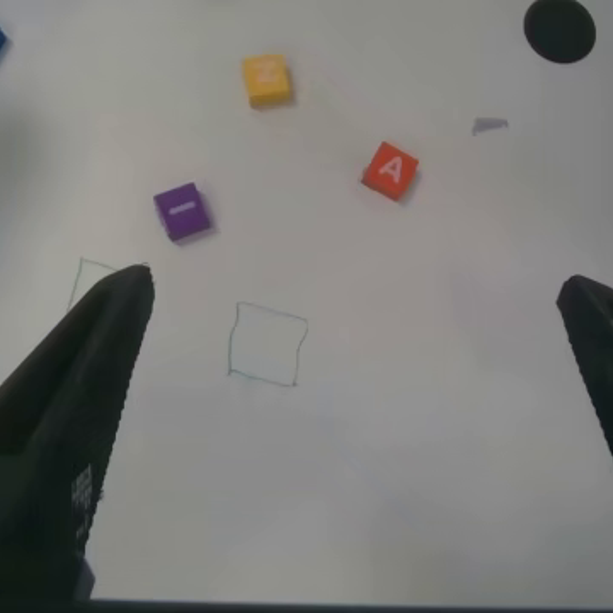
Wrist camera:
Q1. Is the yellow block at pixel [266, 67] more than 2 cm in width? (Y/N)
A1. Y

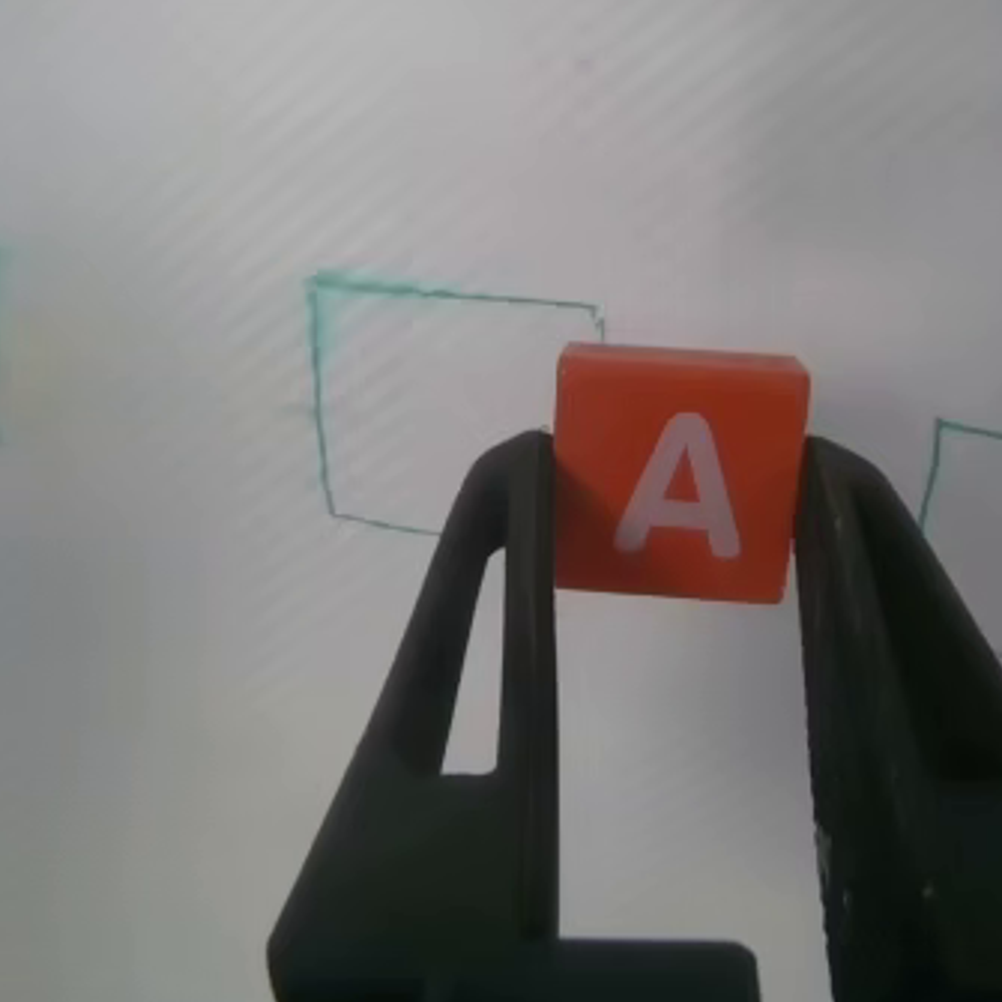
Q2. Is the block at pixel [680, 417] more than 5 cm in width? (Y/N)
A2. N

